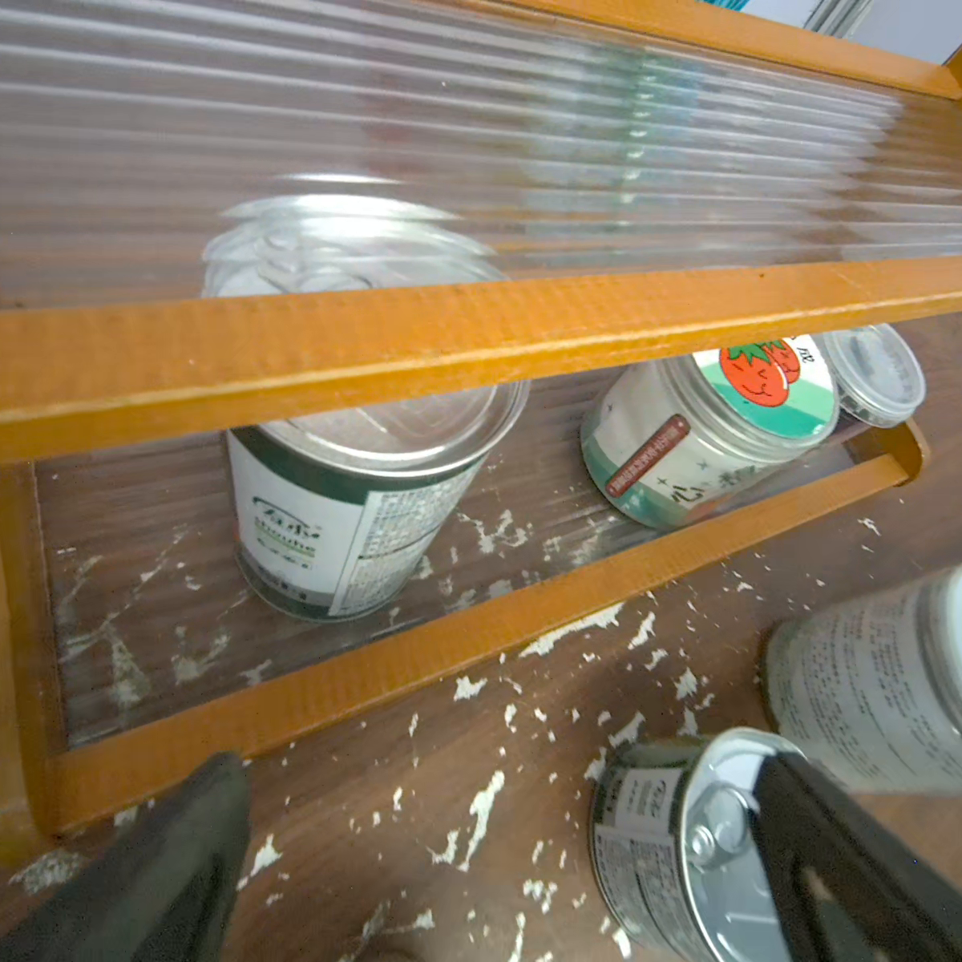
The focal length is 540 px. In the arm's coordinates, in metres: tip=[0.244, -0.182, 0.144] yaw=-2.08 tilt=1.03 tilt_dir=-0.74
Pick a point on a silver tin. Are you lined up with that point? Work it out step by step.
Silver tin: pixel (673, 843)
Where the gripper would land if it went straight down: (373, 793)
Offset right in the image ~ 0.090 m
Offset up in the image ~ -0.014 m
Image right, in the arm's axes = (cos(yaw), sin(yaw)) = (cos(-2.08), sin(-2.08)) = (-0.487, -0.873)
Image up, in the arm's axes = (-sin(yaw), cos(yaw)) = (0.873, -0.487)
Move = offset right * image right + offset up * image up = 0.090 * (-0.487, -0.873) + (-0.014) * (0.873, -0.487) = (-0.056, -0.072) m
Goal = tip + move = (0.244, -0.182) + (-0.056, -0.072) = (0.188, -0.254) m
Distance to move = sqrt((-0.056)**2 + (-0.072)**2) = 0.091 m
Lined up (within 0.02 m)? 0.091 >= 0.02, so no
